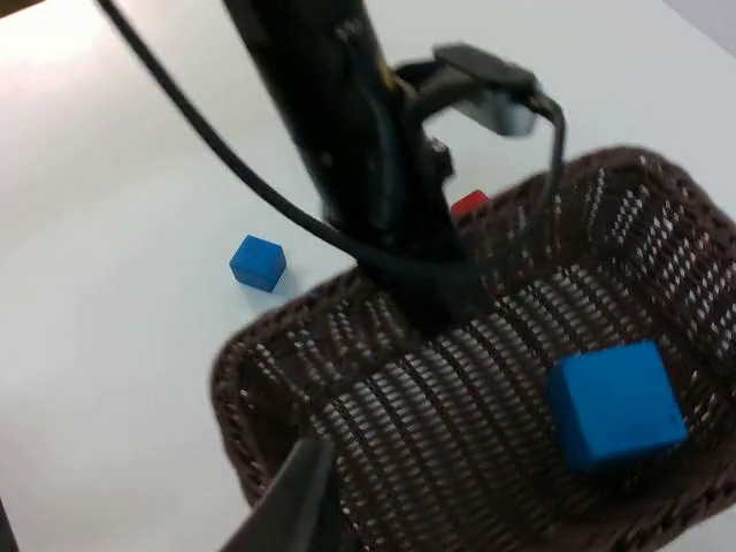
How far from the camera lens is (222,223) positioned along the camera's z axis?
563 mm

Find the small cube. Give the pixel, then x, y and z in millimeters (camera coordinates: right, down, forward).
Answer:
(258, 261), at (-80, -25, 513)

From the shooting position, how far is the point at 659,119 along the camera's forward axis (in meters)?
0.61

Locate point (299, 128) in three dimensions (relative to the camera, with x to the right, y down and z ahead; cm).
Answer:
(-3.0, -7.5, 31.5)

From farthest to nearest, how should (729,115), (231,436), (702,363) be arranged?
(729,115)
(702,363)
(231,436)

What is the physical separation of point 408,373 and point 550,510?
0.412ft

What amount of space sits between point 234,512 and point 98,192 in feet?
0.96

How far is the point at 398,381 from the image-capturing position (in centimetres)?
48.4

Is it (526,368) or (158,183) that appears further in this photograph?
(158,183)

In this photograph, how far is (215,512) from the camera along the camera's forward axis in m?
0.45

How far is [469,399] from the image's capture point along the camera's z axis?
477 mm

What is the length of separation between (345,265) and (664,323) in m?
0.23

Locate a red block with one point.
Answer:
(469,205)

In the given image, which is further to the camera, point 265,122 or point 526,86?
point 265,122

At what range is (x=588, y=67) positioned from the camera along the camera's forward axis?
2.103ft

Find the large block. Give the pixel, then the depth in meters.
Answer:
(615, 405), 0.413 meters

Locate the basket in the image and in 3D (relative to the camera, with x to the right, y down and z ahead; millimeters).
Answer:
[288,391], at (-50, 61, 448)

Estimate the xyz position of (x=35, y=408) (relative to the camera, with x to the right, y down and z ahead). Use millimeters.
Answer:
(-229, 78, 489)

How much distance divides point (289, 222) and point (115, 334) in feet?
0.51

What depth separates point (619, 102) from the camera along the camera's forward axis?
2.031 feet

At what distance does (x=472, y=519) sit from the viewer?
1.436ft
